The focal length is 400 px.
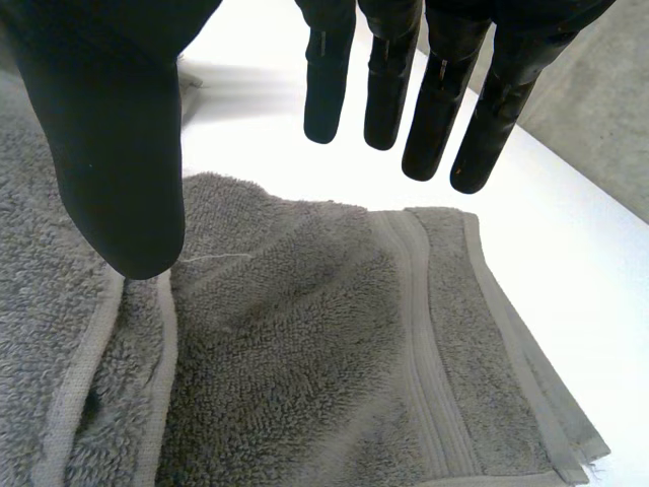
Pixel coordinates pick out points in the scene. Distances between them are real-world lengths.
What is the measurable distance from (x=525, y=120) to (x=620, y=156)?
147 millimetres

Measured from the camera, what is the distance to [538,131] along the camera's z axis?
0.647 m

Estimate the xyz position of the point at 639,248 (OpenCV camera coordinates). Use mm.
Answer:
(417, 10, 517)

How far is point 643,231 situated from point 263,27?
614 mm

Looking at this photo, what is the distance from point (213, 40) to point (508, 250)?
1.444 ft

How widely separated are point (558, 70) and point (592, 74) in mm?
48

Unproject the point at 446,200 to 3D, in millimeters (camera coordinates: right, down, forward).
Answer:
(137, -43, 435)

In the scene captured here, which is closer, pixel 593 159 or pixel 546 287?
pixel 546 287

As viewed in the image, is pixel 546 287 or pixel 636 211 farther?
pixel 636 211

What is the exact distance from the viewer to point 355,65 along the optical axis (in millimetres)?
595

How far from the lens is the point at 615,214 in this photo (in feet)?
1.829

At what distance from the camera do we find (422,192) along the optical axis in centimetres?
42.9

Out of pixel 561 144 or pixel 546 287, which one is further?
pixel 561 144

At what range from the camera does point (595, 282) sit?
43.6cm

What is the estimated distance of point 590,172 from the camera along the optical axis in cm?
60.8

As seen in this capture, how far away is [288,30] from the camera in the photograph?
606 millimetres

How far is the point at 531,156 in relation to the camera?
0.597m
